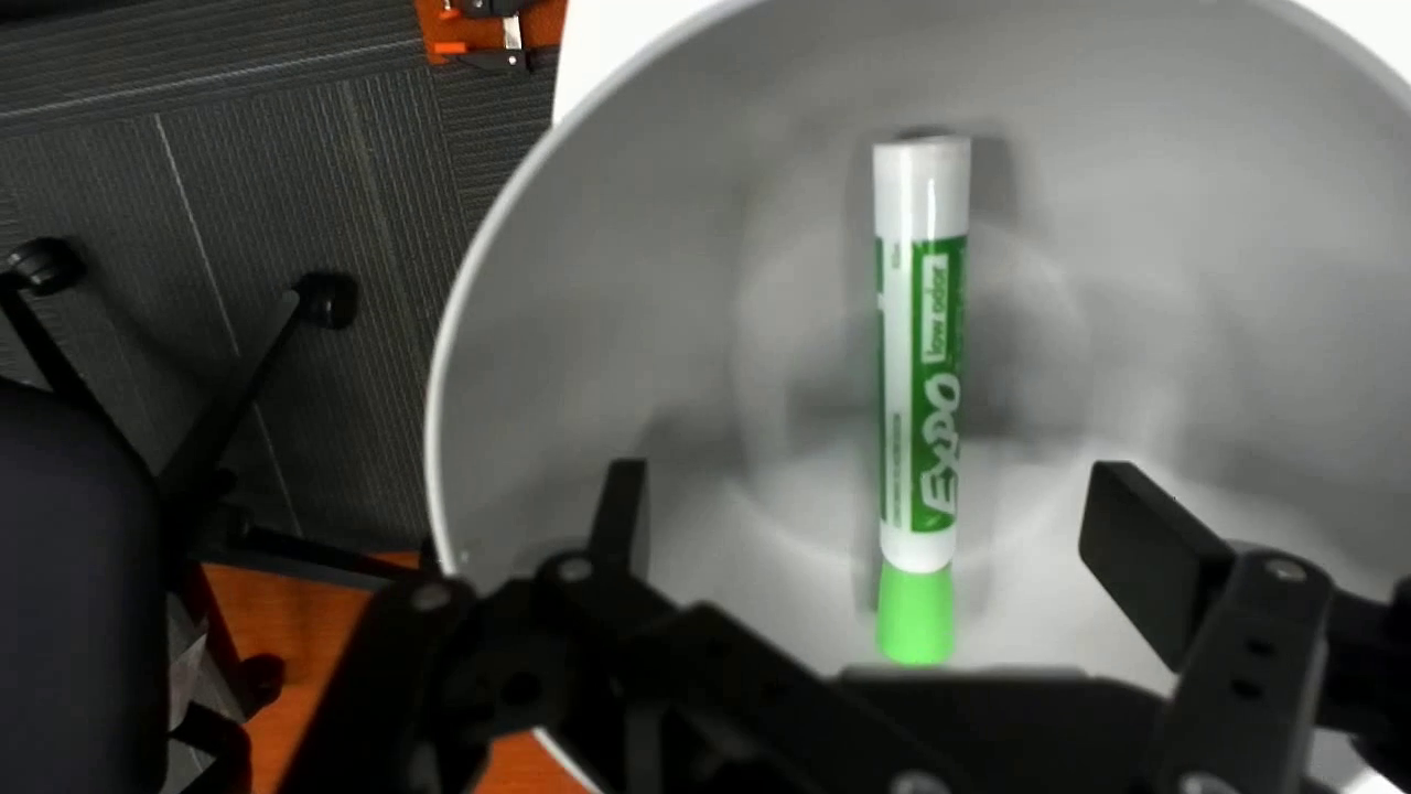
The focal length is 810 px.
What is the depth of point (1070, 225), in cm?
16.9
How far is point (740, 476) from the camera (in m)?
0.197
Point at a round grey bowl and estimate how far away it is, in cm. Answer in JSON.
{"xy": [1187, 318], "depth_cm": 16.8}
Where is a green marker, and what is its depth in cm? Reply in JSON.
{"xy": [923, 163], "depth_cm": 14.7}
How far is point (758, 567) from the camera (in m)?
0.196
